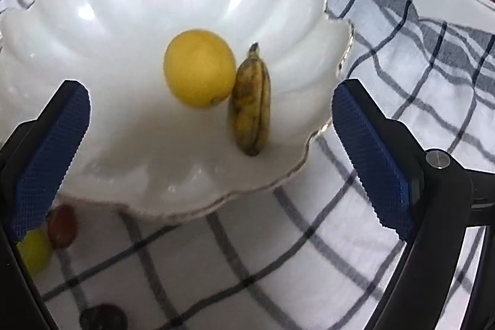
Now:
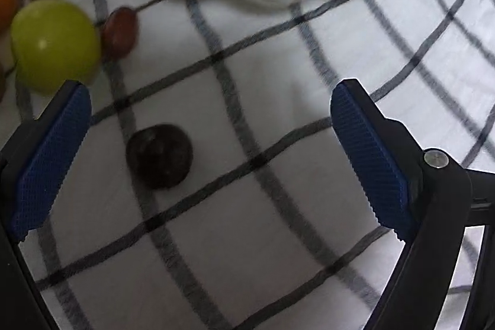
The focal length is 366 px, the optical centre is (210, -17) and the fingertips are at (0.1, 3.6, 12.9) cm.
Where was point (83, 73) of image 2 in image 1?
[38, 264]
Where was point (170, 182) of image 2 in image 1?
out of view
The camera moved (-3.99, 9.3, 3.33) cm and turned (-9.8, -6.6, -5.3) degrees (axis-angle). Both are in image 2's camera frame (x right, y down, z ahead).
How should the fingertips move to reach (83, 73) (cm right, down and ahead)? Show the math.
In image 1: (38, 264)
Lens distortion: too large to triangulate
Estimated depth ≈ 16.2 cm
Right of the camera ≈ -6.0 cm
Down from the camera ≈ 4.2 cm
Offset = (right, down, depth) − fingertips = (-6.0, 4.2, 16.2) − (0.1, 3.6, 12.9) = (-6.1, 0.6, 3.3) cm
Is that point where the fingertips would close? no
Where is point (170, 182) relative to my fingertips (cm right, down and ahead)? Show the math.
In image 1: out of view, so can't triangulate
Estimated depth ≈ 13.5 cm
Right of the camera ≈ -1.7 cm
Down from the camera ≈ 8.2 cm
Offset = (right, down, depth) − fingertips = (-1.7, 8.2, 13.5) − (0.1, 3.6, 12.9) = (-1.8, 4.6, 0.6) cm
Is that point where the fingertips would close? no
